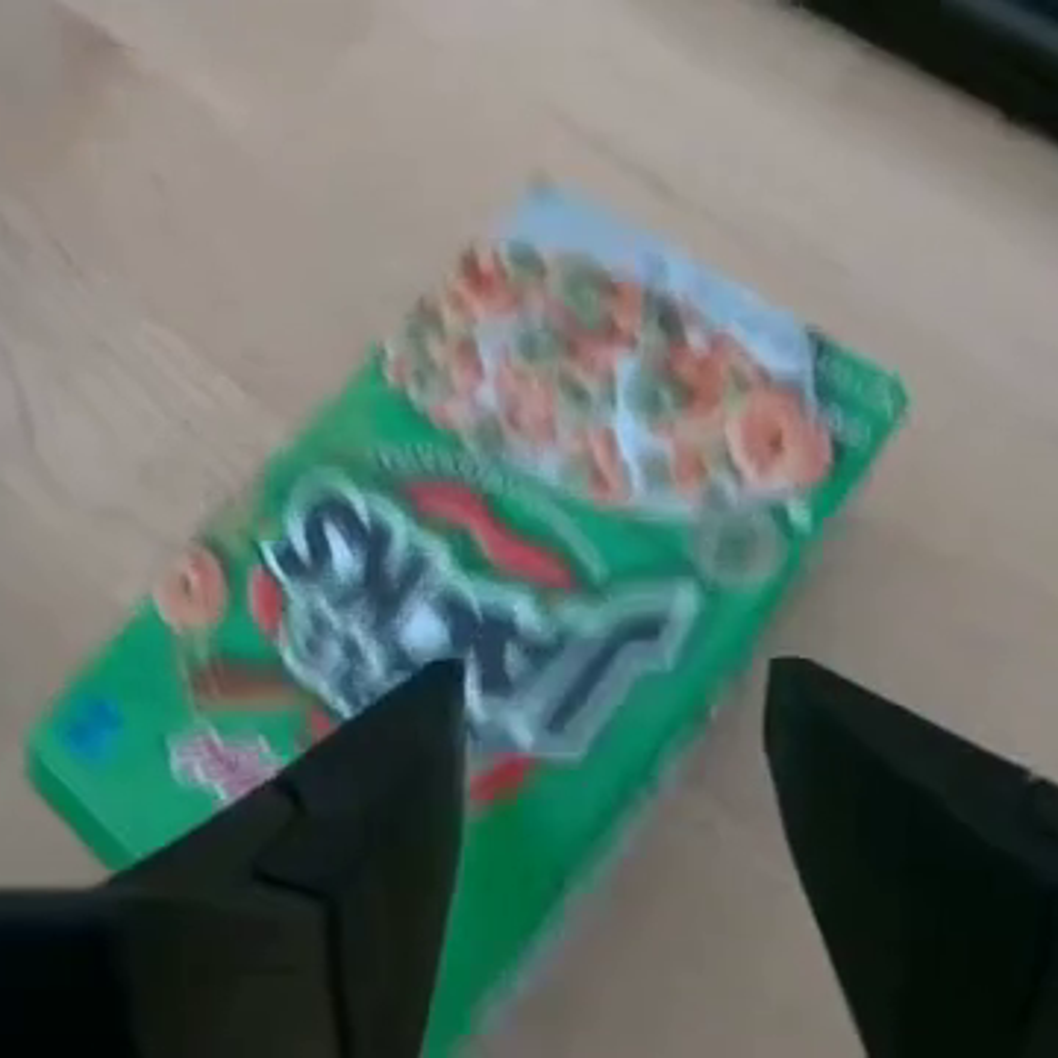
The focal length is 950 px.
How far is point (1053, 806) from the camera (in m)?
0.07
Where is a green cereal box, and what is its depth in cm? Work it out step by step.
Pixel: (539, 512)
Edge pixels: (278, 455), (674, 750)
Apparent size = √((674 - 278)² + (750 - 455)²) = 494 px
Actual size ≈ 7.2 cm
Depth = focal length × actual size / apparent size = 950 × 7.2 / 494 = 13.8 cm
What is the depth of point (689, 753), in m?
0.16
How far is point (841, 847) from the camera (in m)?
0.09
